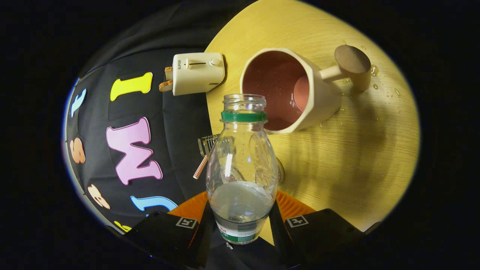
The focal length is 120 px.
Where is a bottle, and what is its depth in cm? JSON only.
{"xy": [242, 168], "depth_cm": 8.3}
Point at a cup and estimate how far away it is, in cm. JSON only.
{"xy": [287, 89], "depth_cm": 16.7}
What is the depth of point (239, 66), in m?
0.284
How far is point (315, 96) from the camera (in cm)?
8.0
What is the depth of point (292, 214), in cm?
7.9
